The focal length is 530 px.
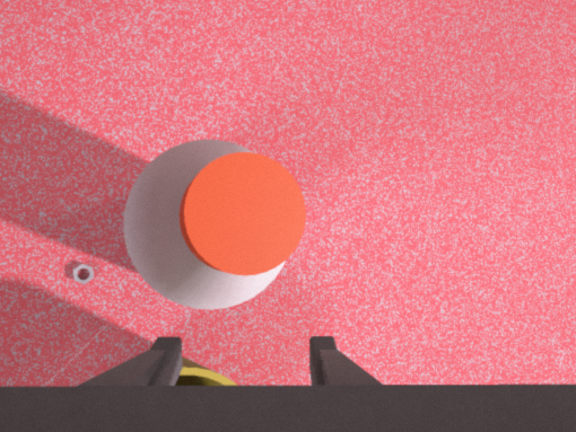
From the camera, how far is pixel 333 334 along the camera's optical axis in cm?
32.5

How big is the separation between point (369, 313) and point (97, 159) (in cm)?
18.5

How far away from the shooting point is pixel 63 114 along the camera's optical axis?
0.944 ft

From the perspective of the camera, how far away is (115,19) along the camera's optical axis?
0.30 m

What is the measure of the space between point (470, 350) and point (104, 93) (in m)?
0.28

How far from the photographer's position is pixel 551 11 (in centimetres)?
38.8

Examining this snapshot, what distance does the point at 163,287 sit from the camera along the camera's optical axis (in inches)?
6.68

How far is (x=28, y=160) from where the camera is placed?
281 mm

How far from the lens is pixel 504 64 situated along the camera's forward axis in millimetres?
373

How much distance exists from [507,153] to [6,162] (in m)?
0.32

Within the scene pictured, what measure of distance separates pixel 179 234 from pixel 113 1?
21.0cm

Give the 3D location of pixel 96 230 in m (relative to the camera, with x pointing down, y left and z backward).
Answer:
(0.008, 0.104, -0.289)

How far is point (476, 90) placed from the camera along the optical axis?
0.36 meters

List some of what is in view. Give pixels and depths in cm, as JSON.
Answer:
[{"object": "bottle", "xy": [217, 220], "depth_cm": 12.6}, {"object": "nut", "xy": [83, 266], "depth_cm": 28.1}]

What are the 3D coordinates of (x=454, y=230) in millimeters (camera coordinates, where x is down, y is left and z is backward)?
(10, -111, -353)
